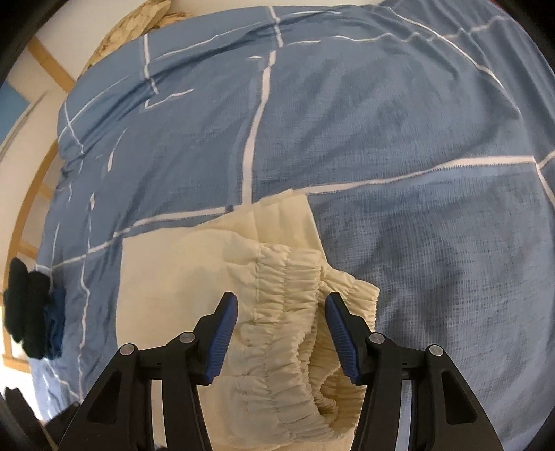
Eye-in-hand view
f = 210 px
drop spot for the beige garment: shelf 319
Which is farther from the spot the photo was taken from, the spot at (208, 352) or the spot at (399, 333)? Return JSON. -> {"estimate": "spot at (399, 333)"}
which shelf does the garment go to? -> shelf 319
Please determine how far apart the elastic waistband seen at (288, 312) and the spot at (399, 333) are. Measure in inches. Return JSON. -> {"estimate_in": 2.7}
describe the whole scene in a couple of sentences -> A cream-coloured piece of clothing with a gathered, ribbed section lies bunched up on a blue quilted cover with white lines. Two black gripper fingers reach in from the bottom edge, over the cloth. Wooden framing and some dark items show at the left edge.
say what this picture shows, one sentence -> A black two-fingered gripper is over a crumpled beige garment lying on a blue quilted cover with white grid lines.
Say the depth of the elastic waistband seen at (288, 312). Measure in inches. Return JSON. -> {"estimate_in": 4.3}
